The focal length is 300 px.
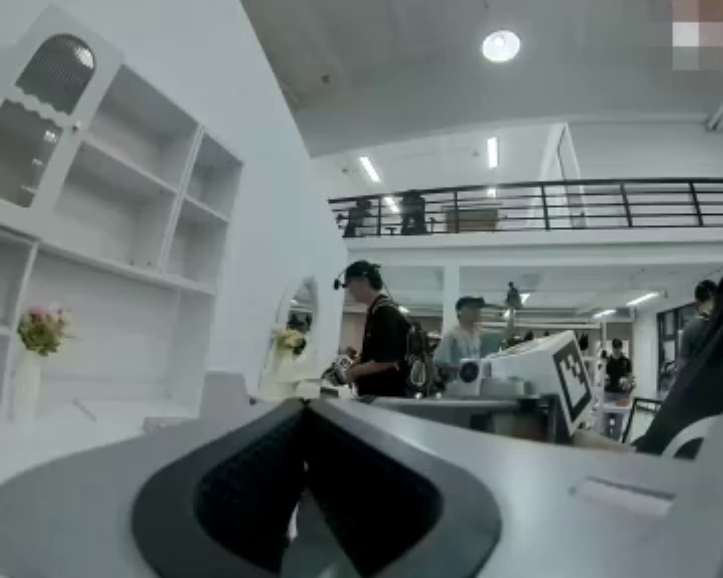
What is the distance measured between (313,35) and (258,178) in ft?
14.095

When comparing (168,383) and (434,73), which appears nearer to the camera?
(168,383)

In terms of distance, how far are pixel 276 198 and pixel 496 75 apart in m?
5.092

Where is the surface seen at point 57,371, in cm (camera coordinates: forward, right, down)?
(73.6, -103.3, 32.8)

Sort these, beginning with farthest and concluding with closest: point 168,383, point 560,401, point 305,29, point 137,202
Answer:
point 305,29, point 168,383, point 137,202, point 560,401

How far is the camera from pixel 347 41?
424.6 cm

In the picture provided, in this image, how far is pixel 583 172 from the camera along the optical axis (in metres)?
4.523

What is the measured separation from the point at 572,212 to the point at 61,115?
19.283 feet

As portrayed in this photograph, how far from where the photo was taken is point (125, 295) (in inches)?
39.23

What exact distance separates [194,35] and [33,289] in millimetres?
1481

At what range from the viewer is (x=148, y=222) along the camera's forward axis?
3.207ft

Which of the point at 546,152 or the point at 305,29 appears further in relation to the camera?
the point at 546,152

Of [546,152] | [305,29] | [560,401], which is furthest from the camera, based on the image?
[546,152]

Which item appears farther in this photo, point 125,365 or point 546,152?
point 546,152

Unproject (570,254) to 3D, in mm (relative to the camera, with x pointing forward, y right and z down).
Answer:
(4207, 3123, -438)

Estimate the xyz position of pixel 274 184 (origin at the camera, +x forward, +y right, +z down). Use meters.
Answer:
(1.940, -0.582, -0.720)

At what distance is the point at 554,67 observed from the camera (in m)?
4.217

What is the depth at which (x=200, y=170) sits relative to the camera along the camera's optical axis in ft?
4.219

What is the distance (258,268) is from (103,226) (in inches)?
40.02

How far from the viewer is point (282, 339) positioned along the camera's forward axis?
1.945 m

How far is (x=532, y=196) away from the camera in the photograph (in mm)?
4563

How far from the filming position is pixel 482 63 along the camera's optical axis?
455.2cm

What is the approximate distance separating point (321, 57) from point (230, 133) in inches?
175.69
